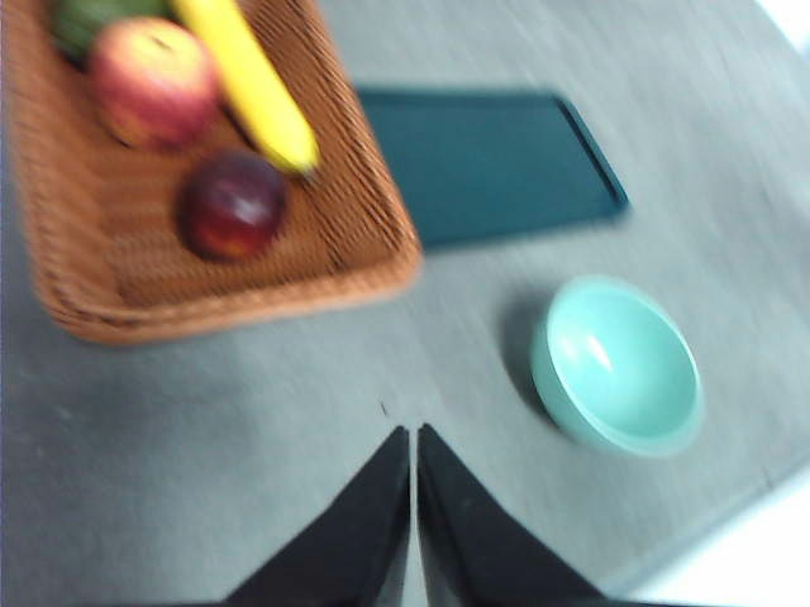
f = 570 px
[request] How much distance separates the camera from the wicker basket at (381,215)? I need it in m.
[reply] roughly 0.358 metres
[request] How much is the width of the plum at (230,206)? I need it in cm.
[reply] roughly 5.7 centimetres
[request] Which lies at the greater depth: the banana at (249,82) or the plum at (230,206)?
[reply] the banana
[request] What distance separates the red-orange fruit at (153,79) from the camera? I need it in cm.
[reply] roughly 31.9 centimetres
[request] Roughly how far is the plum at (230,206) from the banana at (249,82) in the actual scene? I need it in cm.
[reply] roughly 11.3 centimetres
